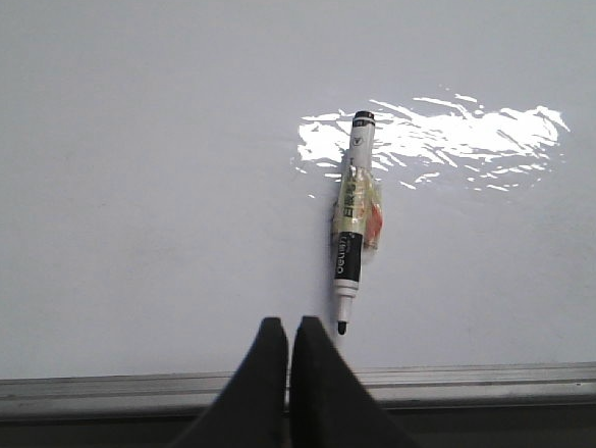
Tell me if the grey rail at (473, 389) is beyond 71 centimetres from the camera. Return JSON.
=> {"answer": false}
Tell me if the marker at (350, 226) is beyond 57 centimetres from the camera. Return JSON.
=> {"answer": false}
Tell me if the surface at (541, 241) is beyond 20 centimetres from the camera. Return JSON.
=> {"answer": true}
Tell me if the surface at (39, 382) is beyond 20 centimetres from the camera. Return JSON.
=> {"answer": true}
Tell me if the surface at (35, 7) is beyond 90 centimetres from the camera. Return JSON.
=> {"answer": false}
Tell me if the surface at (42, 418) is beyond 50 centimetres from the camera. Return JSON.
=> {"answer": false}
